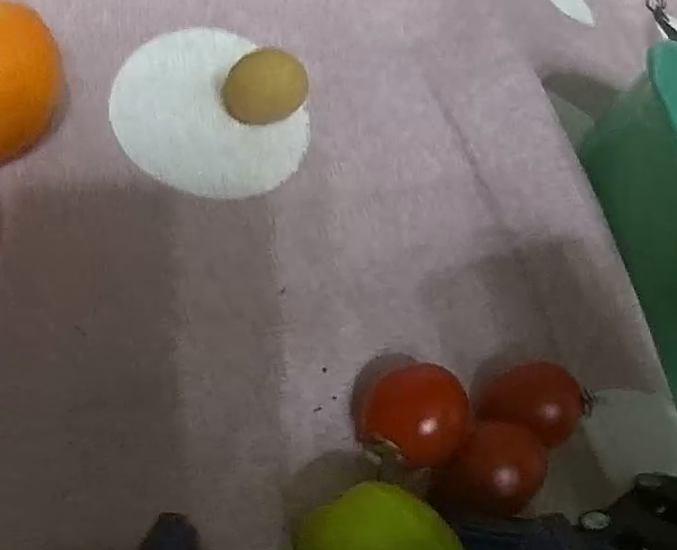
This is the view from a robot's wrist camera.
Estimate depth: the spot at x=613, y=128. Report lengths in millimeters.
211
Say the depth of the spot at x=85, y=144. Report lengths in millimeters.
156
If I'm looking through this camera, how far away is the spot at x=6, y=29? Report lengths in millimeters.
116
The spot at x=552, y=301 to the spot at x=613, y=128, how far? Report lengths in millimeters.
84
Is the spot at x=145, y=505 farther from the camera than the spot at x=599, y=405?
No
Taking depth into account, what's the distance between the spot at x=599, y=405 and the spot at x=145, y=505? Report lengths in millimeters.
143
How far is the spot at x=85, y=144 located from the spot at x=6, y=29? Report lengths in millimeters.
47
